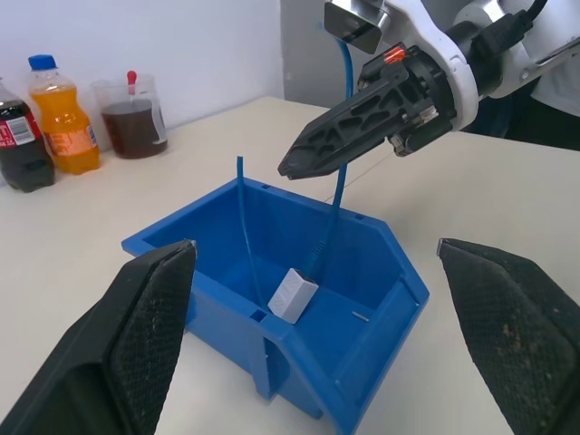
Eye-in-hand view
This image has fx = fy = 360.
Find which of the point at (286, 281) and the point at (468, 306) lies farther from the camera.
=> My answer is the point at (286, 281).
Estimate the true distance between the white coupler at (293, 294) and the point at (249, 408).
=> Roughly 8.2 centimeters.
Which is closer to the camera if you compare the white coupler at (293, 294) and the point at (133, 168)?
=> I'd say the white coupler at (293, 294).
